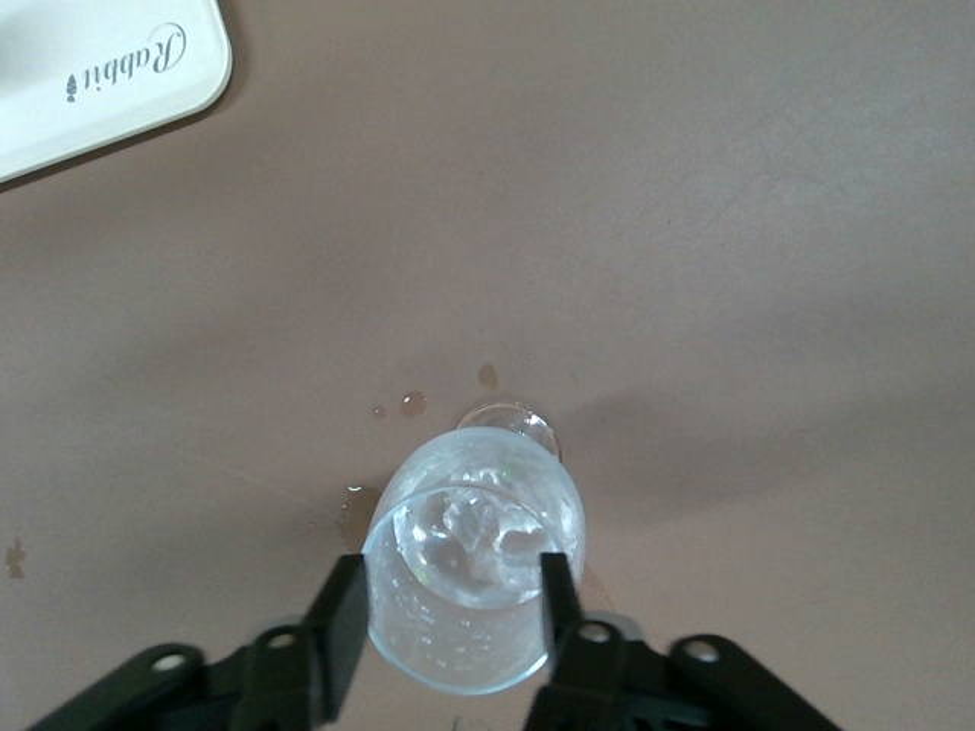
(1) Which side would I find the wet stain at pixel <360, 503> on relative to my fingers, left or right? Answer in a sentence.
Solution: Compared with the jaws, the wet stain at pixel <360, 503> is off to the left.
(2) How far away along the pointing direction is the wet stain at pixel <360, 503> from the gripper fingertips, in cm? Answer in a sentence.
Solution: Along where the gripper points, the separation between its tips and the wet stain at pixel <360, 503> is 21.0 cm.
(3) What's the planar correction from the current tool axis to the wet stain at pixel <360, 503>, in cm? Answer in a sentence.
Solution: The sideways and vertical offset from the gripper's axis to the wet stain at pixel <360, 503> is 7.1 cm left and 5.1 cm down.
